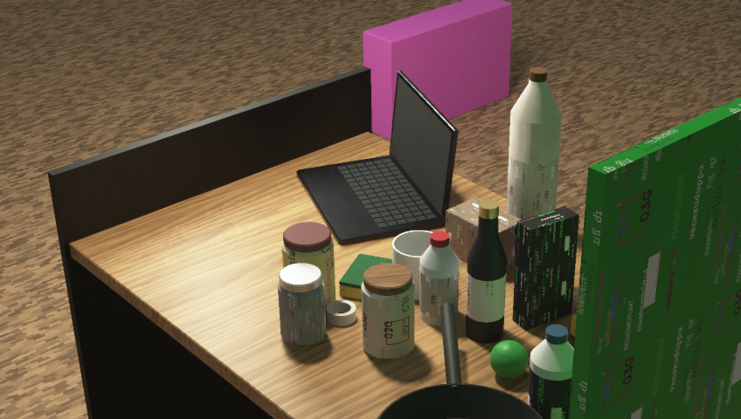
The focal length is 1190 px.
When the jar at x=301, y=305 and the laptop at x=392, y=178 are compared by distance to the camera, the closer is the jar.
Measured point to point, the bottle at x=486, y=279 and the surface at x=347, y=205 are 0.50 meters apart.
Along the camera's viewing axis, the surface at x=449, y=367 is 1.71 meters out.
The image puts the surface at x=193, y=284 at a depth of 2.02 meters.
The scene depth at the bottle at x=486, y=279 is 1.79 meters.
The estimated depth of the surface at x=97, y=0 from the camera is 5.46 meters.
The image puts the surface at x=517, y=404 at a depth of 1.65 meters.
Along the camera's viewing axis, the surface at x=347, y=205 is 2.23 meters out.
